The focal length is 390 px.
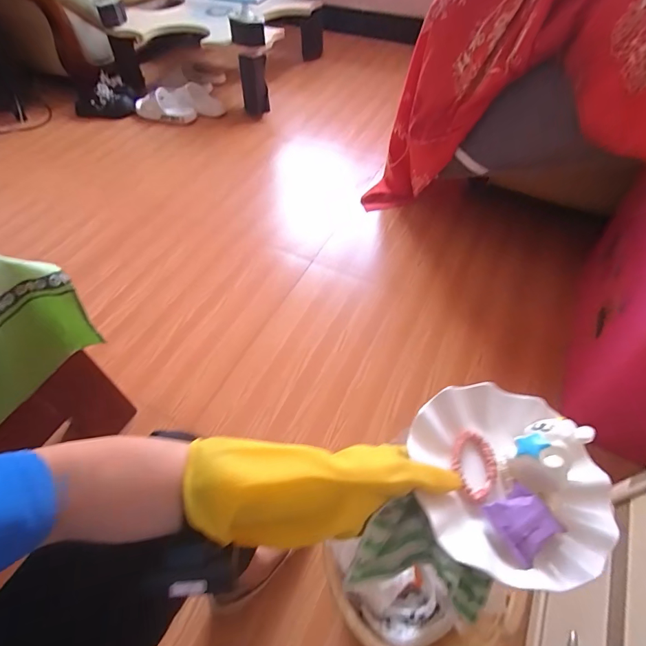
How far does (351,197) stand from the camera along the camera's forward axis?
137.1 centimetres

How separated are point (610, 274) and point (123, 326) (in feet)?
4.10

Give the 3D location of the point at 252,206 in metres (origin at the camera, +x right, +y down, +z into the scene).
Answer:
(-0.247, -0.406, 1.345)

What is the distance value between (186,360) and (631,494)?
0.90m

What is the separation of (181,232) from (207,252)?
147mm

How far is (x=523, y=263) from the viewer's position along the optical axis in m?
1.14

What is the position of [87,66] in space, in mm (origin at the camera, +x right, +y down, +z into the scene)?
(-1132, -1229, 1853)

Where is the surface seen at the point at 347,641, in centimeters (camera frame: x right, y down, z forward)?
(4.2, 54.2, 64.6)

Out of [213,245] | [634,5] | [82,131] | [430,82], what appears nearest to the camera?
[634,5]

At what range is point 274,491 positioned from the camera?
30.0 cm

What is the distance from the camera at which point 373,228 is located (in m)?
1.29

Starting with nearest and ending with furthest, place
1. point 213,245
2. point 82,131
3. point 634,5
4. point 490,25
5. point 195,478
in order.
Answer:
point 195,478 → point 634,5 → point 490,25 → point 213,245 → point 82,131

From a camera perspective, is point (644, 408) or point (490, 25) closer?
point (644, 408)

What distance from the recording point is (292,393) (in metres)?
0.96

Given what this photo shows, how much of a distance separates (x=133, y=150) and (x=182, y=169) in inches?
12.27

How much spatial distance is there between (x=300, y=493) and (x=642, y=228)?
3.378 feet

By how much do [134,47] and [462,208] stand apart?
5.875 ft

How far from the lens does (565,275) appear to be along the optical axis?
1.08 metres

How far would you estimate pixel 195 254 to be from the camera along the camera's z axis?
1.21 meters

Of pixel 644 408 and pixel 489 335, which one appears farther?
pixel 489 335

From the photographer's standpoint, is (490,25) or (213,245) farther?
(213,245)

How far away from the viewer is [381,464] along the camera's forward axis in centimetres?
32.5

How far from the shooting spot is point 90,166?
5.278 feet
